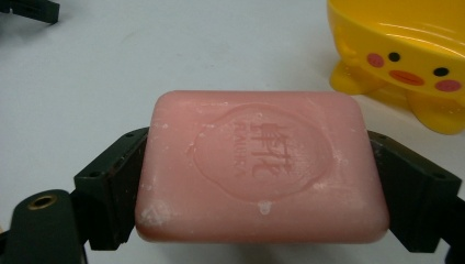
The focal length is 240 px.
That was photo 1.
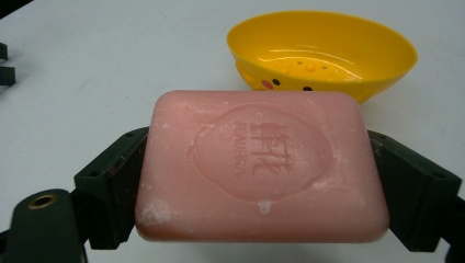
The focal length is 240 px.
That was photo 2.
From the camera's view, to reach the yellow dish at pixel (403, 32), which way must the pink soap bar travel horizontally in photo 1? Right
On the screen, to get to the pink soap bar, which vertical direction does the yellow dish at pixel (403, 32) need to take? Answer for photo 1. Down
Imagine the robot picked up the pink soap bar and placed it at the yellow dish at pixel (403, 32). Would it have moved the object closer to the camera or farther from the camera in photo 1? Farther
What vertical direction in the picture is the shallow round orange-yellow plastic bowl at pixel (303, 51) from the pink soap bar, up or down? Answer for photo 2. Up
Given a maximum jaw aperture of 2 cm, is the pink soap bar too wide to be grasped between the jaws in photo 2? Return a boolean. True
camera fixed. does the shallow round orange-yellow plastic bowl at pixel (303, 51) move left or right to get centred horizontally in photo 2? Left
